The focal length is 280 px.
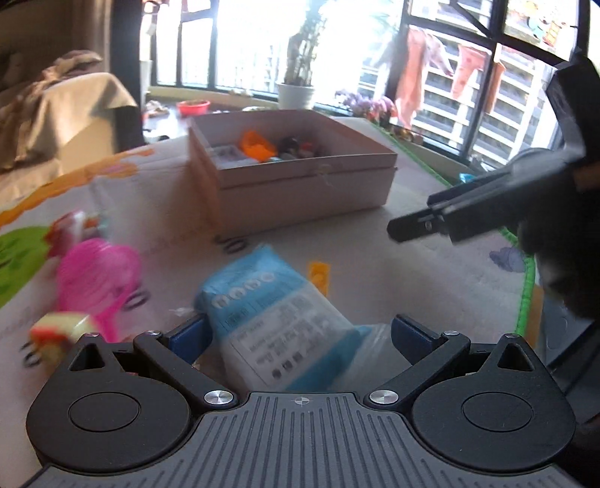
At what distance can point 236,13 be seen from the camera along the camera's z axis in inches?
82.54

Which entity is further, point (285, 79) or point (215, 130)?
point (285, 79)

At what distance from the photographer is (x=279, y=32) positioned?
2066mm

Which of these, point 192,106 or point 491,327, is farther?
point 192,106

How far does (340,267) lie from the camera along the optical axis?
0.764 feet

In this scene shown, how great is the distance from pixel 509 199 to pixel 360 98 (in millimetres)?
1810

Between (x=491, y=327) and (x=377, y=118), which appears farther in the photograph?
(x=377, y=118)

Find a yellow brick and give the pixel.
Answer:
[318, 276]

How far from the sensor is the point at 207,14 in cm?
219.2

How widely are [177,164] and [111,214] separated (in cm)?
12.8

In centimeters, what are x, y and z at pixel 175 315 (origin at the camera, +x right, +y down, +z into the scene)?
(-8.6, 4.6, 17.6)

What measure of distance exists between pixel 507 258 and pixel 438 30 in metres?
2.017

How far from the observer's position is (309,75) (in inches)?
71.64

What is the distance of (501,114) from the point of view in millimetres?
1426

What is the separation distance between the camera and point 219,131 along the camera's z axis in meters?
0.351

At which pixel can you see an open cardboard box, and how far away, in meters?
(300, 187), 0.244 meters

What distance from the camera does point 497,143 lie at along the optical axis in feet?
5.098

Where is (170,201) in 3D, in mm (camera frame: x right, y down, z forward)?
(-142, -51, 280)

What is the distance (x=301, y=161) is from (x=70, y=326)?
207mm
